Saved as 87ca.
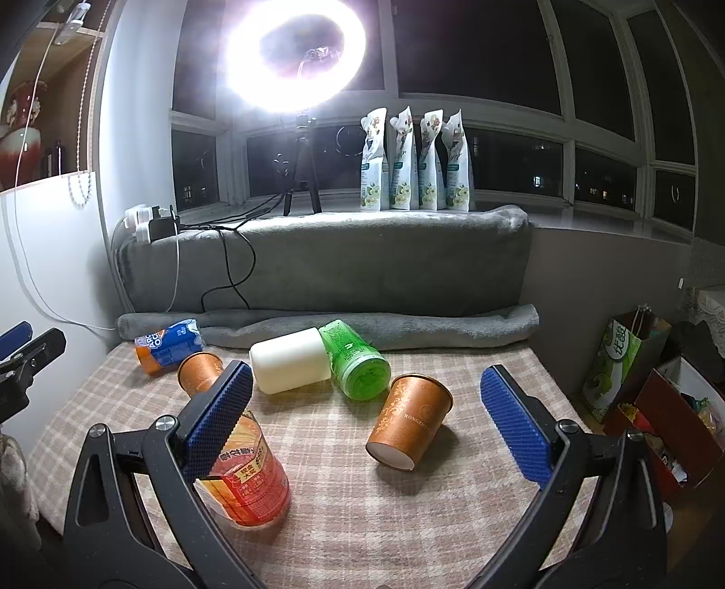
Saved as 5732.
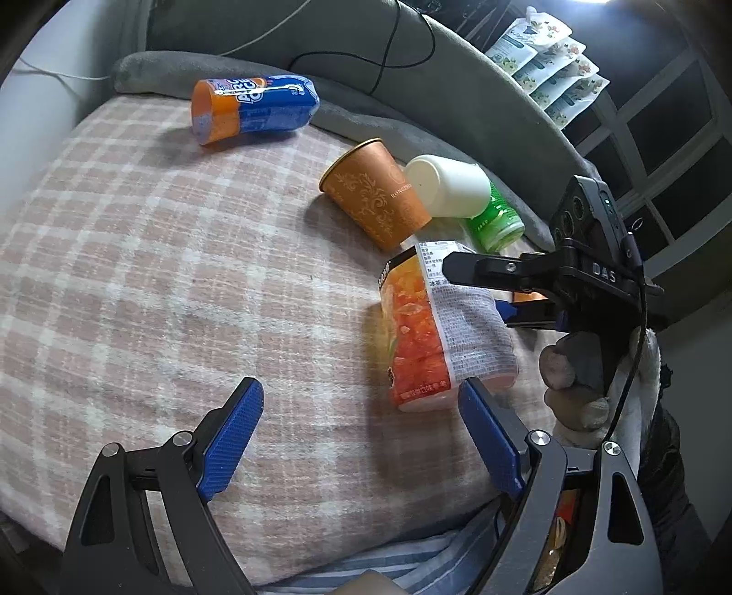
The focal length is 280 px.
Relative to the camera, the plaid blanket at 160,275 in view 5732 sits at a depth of 146 mm.
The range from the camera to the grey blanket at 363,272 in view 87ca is 434 mm.
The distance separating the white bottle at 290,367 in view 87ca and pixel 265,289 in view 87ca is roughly 177 mm.
